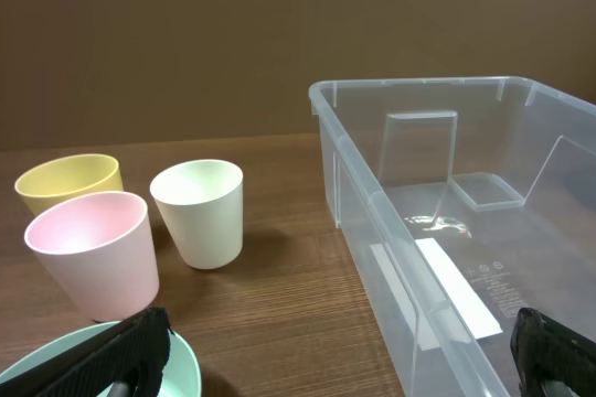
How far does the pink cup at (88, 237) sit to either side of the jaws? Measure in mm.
Approximately 203 millimeters left.
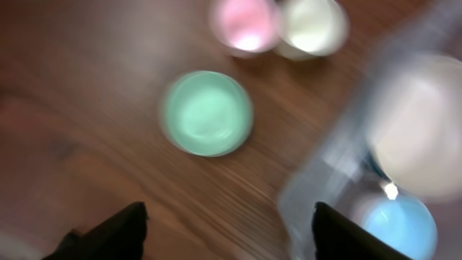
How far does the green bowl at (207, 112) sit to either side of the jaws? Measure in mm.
Approximately 38 millimeters left.
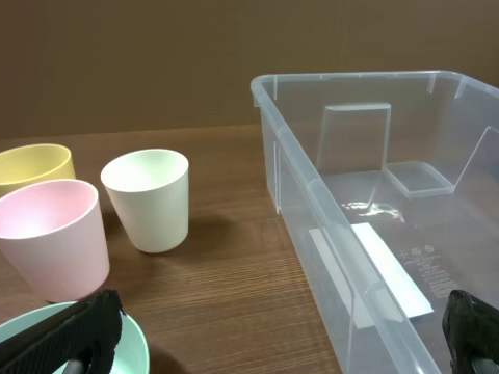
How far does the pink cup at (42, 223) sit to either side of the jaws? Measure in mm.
Approximately 204 millimeters left.
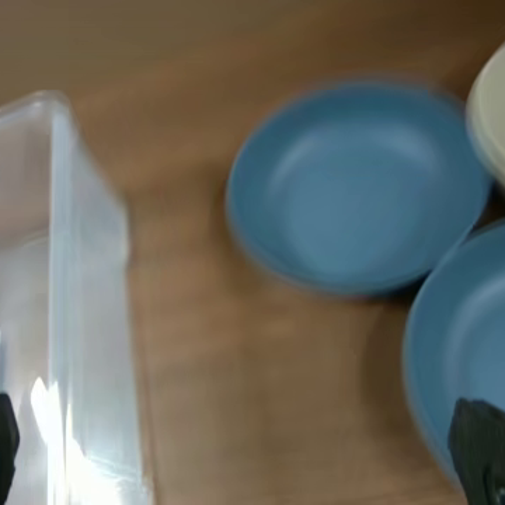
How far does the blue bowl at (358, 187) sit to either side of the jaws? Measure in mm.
Approximately 96 millimeters right.
